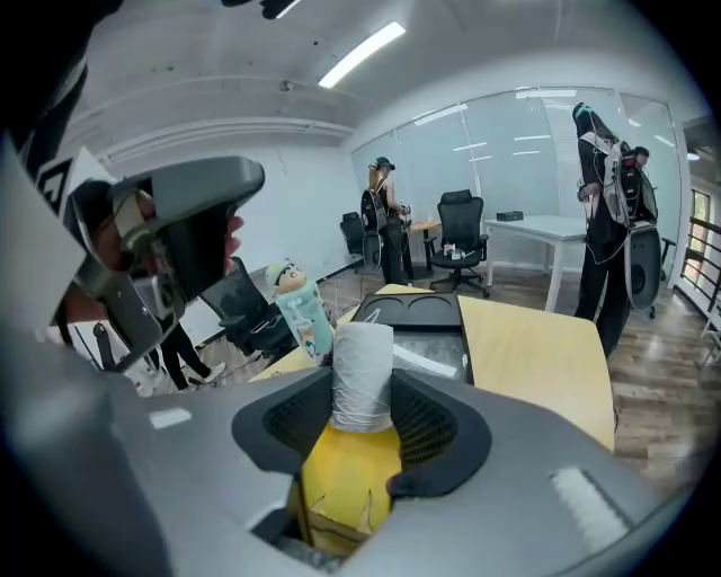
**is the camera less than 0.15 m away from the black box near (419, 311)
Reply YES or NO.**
NO

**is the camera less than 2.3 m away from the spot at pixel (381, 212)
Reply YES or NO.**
YES

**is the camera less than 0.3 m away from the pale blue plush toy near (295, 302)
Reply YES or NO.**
YES

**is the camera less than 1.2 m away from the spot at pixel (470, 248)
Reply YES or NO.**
NO

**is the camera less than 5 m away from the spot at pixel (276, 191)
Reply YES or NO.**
YES

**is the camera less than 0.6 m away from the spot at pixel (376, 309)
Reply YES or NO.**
YES

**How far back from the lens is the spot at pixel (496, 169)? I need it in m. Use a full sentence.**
The depth of the spot at pixel (496, 169) is 1.46 m.

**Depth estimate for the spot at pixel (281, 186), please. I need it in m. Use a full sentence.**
The camera sees the spot at pixel (281, 186) at a depth of 2.20 m.

